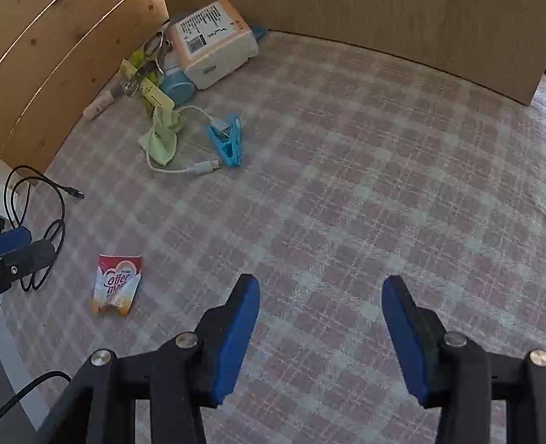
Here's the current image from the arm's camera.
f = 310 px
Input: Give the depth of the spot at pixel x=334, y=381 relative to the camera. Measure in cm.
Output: I'd estimate 18.4 cm.
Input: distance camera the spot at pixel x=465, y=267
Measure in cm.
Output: I'd say 18.3 cm.
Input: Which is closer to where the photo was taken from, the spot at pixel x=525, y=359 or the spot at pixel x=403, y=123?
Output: The spot at pixel x=525, y=359 is in front.
